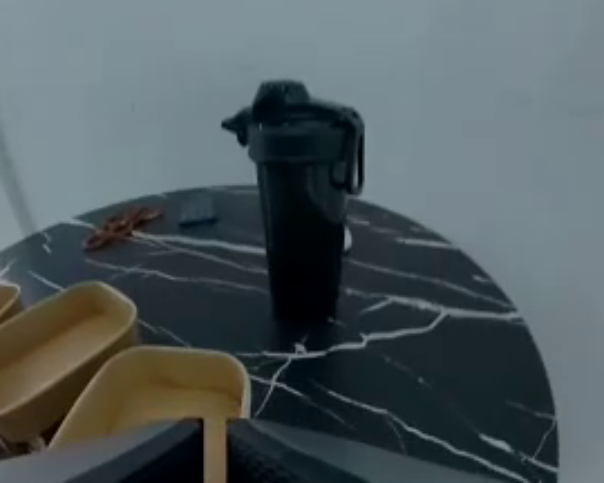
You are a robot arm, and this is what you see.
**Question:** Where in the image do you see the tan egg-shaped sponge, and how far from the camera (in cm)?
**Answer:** This image doesn't seem to have a tan egg-shaped sponge in it.

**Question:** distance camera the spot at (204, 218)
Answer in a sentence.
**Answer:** The spot at (204, 218) sits 53.2cm from the camera.

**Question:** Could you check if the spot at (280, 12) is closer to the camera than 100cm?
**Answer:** yes

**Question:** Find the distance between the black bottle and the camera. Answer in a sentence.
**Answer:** The distance between the lens and the black bottle is 27.6cm.

